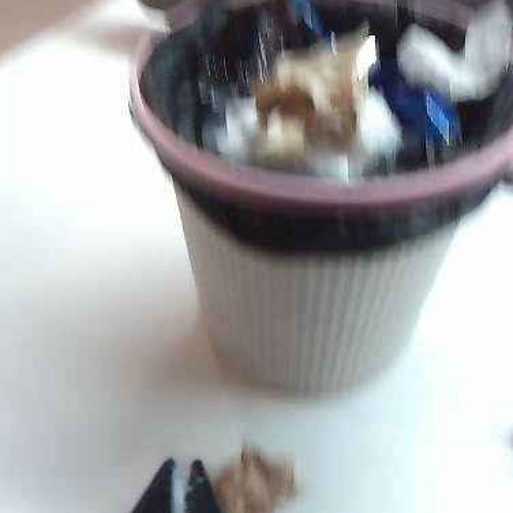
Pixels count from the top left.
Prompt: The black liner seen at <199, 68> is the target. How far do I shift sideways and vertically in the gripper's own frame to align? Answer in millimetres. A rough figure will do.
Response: 26 left, 57 down

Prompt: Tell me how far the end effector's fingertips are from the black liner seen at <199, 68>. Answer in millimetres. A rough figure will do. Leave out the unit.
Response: 383

